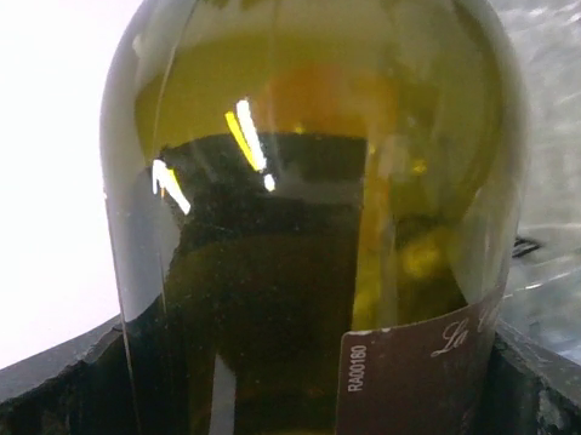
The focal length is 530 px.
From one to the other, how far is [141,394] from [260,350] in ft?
0.115

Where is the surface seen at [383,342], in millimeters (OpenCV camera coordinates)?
(13, 17, 69)

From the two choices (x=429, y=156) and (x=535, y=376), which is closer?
(x=429, y=156)

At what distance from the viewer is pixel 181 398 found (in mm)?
82

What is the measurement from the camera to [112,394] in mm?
102

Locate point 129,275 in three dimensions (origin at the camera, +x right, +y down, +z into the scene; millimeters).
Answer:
(-25, 9, 84)

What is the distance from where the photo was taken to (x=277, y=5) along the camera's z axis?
69mm

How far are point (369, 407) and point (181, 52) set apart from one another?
0.055m

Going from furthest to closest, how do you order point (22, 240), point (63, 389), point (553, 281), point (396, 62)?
point (22, 240)
point (553, 281)
point (63, 389)
point (396, 62)

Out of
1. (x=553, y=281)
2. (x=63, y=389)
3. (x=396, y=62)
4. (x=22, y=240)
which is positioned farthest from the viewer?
(x=22, y=240)

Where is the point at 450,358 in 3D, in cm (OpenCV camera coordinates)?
(2.4, 2.1, 7.4)

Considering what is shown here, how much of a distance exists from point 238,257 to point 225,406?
0.081ft

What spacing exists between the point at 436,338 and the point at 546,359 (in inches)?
1.58

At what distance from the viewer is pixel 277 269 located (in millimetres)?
67

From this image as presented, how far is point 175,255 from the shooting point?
0.073 meters

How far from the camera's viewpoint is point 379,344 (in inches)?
2.72

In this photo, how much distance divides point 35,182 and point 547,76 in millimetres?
553

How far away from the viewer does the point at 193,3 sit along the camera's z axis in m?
0.074

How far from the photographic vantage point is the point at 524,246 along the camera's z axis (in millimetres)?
480

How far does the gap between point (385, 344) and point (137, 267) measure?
38 millimetres

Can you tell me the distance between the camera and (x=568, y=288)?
0.428 meters

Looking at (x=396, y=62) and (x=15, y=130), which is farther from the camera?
(x=15, y=130)
